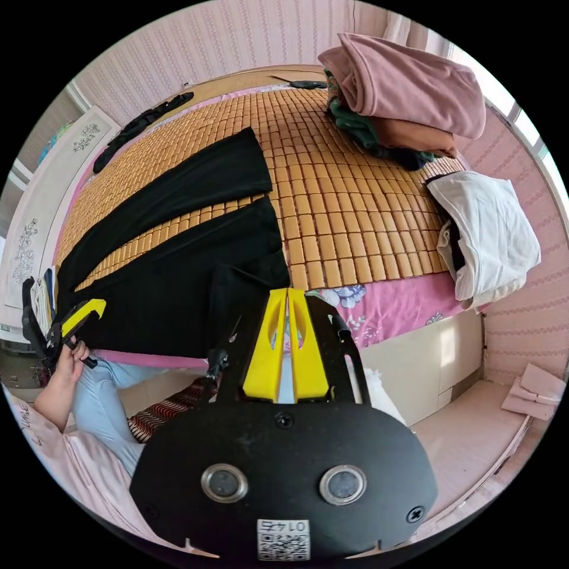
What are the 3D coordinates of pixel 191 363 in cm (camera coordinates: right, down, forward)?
(-14.5, 11.1, 21.7)

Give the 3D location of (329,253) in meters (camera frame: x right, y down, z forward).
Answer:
(0.055, -0.047, 0.203)

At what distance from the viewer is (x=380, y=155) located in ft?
0.707

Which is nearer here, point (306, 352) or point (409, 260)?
point (306, 352)

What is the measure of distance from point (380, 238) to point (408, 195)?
0.380 ft

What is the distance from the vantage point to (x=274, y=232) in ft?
0.687

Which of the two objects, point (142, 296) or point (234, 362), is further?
point (142, 296)

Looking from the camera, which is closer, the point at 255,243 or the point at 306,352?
the point at 306,352

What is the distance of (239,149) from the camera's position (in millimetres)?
244

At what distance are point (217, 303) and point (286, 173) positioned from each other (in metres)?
0.224

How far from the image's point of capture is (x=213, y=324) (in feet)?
0.642

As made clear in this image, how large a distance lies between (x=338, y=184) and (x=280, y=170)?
0.313 feet

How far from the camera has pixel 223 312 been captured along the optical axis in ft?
0.643

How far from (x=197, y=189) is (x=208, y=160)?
0.079 meters

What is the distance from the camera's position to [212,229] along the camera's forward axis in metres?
0.216

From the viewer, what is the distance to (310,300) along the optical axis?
102 mm

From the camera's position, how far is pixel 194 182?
23.6 centimetres

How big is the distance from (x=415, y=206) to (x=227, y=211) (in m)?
0.302

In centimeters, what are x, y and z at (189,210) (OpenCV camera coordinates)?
(-15.8, -13.1, 22.7)

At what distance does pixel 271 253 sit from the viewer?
206 millimetres

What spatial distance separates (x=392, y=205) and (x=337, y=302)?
18.1 cm
